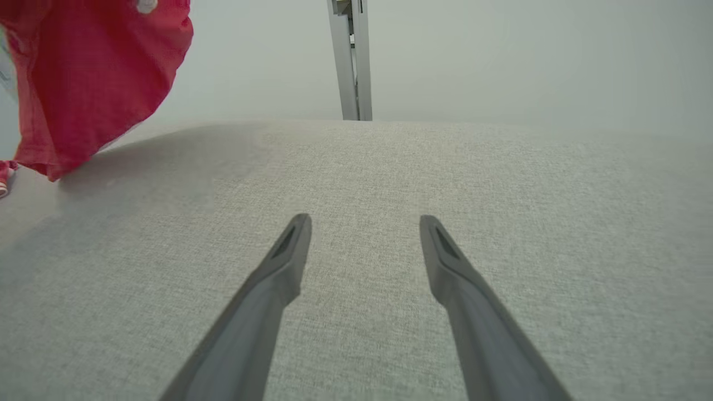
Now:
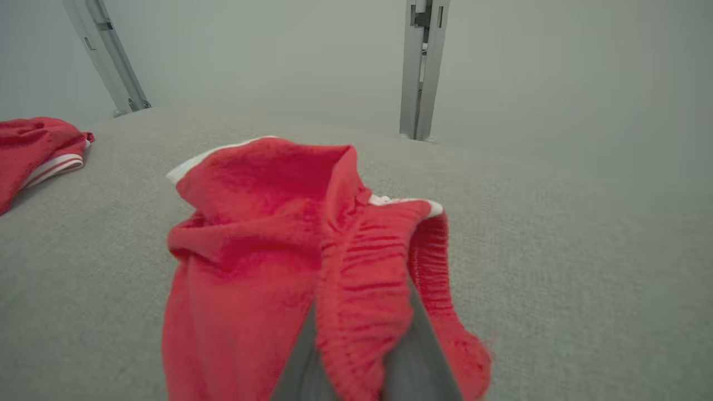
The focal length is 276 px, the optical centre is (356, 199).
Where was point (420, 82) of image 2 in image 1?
[354, 78]
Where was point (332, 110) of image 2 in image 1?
[275, 111]
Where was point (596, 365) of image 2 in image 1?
[505, 269]
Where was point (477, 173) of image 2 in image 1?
[403, 139]
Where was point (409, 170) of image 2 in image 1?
[341, 145]
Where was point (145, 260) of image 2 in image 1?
[79, 264]
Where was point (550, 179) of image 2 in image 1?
[468, 135]
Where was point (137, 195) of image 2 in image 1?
[67, 209]
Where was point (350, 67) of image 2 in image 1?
[284, 66]
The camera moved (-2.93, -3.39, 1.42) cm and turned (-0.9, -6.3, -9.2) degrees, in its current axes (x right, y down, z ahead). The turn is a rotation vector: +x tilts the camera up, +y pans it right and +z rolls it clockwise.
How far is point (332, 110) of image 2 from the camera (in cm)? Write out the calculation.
In image 1: (275, 111)
Lens distortion: small
Corrected for the turn = (275, 111) rotated by (0.9, 6.3, 9.2) degrees = (322, 99)
Parallax in y = 99 − 110 = -11 px
Pixels from centre = 99 − 199 = -100 px
Depth = (focal length × move down − pixels from centre × move ahead) ÷ parallax = (276 × (-3.39) − (-100) × 1.42) ÷ (-11) = (-935.64 − (-142)) ÷ (-11) = -793.64 ÷ (-11) = 72.1 cm
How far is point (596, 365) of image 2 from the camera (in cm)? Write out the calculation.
In image 1: (505, 269)
Lens distortion: too large to triangulate
Depth by eye ≈ 14.3 cm
